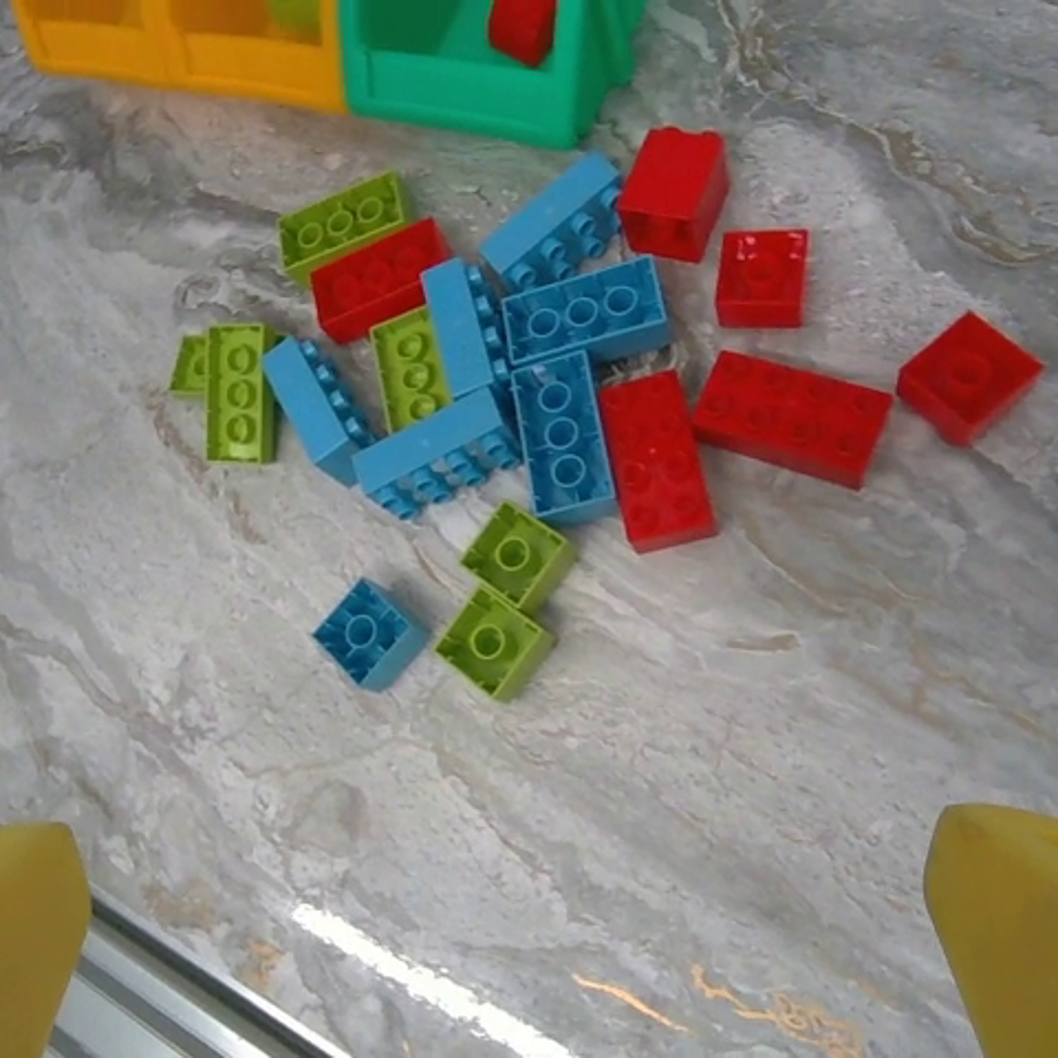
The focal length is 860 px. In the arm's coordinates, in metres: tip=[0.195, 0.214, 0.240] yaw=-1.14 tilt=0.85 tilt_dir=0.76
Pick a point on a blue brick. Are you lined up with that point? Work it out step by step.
Blue brick: pixel (554, 391)
Spot straight below the gripper: (733, 843)
Offset right in the picture ~ -0.049 m
Offset up in the picture ~ 0.170 m
Picture right, in the arm's axes = (cos(yaw), sin(yaw)) = (cos(-1.14), sin(-1.14)) = (0.418, -0.909)
Picture up, in the arm's axes = (-sin(yaw), cos(yaw)) = (0.909, 0.418)
Move = offset right * picture right + offset up * picture up = -0.049 * (0.418, -0.909) + 0.170 * (0.909, 0.418) = (0.134, 0.116) m
Goal = tip + move = (0.195, 0.214) + (0.134, 0.116) = (0.329, 0.330) m
Distance to move = sqrt(0.134**2 + 0.116**2) = 0.177 m
Lined up (within 0.02 m)? 0.177 >= 0.02, so no
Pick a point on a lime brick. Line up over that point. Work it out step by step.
Lime brick: pixel (497, 644)
Spot straight below the gripper: (733, 843)
Offset right in the picture ~ -0.081 m
Offset up in the picture ~ 0.073 m
Picture right, in the arm's axes = (cos(yaw), sin(yaw)) = (cos(-1.14), sin(-1.14)) = (0.418, -0.909)
Picture up, in the arm's axes = (-sin(yaw), cos(yaw)) = (0.909, 0.418)
Move = offset right * picture right + offset up * picture up = -0.081 * (0.418, -0.909) + 0.073 * (0.909, 0.418) = (0.032, 0.104) m
Goal = tip + move = (0.195, 0.214) + (0.032, 0.104) = (0.227, 0.318) m
Distance to move = sqrt(0.032**2 + 0.104**2) = 0.109 m
Already lined up (within 0.02 m)? 0.109 >= 0.02, so no
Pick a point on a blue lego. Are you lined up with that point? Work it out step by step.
Blue lego: pixel (565, 230)
Spot straight below the gripper: (733, 843)
Offset right in the picture ~ -0.038 m
Offset up in the picture ~ 0.238 m
Picture right, in the arm's axes = (cos(yaw), sin(yaw)) = (cos(-1.14), sin(-1.14)) = (0.418, -0.909)
Picture up, in the arm's axes = (-sin(yaw), cos(yaw)) = (0.909, 0.418)
Move = offset right * picture right + offset up * picture up = -0.038 * (0.418, -0.909) + 0.238 * (0.909, 0.418) = (0.200, 0.134) m
Goal = tip + move = (0.195, 0.214) + (0.200, 0.134) = (0.395, 0.348) m
Distance to move = sqrt(0.200**2 + 0.134**2) = 0.241 m
Lined up (within 0.02 m)? 0.241 >= 0.02, so no
